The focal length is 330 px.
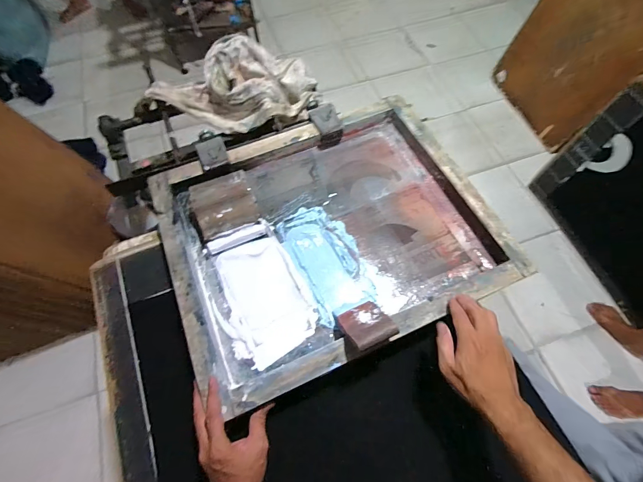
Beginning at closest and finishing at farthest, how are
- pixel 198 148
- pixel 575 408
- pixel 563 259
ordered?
pixel 198 148 < pixel 575 408 < pixel 563 259

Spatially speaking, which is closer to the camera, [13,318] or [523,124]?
[13,318]

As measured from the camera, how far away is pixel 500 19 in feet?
6.43

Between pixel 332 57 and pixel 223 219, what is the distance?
1.94 m

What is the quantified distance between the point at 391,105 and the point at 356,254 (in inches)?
14.54

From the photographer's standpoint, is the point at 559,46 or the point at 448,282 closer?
the point at 448,282

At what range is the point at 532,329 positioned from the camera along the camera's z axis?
1.31 m

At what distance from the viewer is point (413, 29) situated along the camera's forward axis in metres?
2.11

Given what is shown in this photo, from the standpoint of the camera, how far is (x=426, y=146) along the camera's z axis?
2.198ft

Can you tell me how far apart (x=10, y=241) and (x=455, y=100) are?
7.069ft

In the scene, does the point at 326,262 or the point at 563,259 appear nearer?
the point at 326,262

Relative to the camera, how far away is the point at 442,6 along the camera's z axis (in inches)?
83.70

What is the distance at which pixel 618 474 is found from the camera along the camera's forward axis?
0.72 meters

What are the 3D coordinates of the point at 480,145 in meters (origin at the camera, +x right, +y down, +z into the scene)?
(0.835, -0.503, 1.714)

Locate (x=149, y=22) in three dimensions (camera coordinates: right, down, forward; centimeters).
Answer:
(-100.8, -128.7, 191.9)

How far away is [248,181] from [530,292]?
1.25 m

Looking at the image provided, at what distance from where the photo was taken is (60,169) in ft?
4.08

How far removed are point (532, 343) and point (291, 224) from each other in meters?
1.13

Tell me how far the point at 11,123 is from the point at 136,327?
102.3 centimetres

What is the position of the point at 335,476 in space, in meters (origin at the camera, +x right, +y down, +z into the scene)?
(0.023, 0.371, 0.514)

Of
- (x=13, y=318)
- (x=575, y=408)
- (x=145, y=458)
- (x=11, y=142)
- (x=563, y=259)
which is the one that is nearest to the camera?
(x=145, y=458)

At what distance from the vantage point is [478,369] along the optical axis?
41.6cm

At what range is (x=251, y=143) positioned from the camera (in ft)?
2.21
